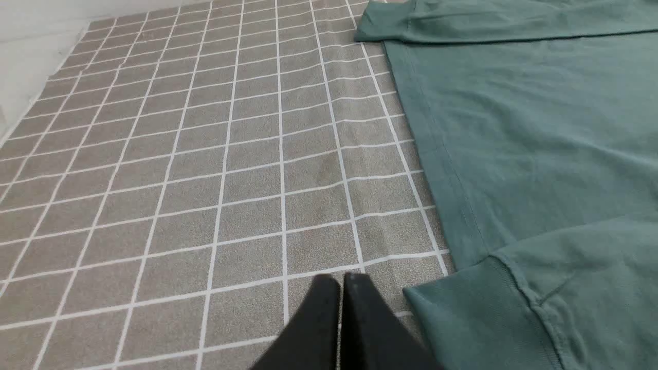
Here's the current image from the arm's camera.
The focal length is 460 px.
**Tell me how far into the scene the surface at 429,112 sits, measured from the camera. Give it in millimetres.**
399 mm

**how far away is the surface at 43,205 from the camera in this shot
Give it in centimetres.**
37 cm

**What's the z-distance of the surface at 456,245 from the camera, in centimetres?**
29 cm

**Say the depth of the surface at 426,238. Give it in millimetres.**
295 mm

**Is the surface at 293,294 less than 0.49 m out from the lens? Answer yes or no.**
yes

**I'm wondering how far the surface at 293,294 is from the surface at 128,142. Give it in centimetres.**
25 cm

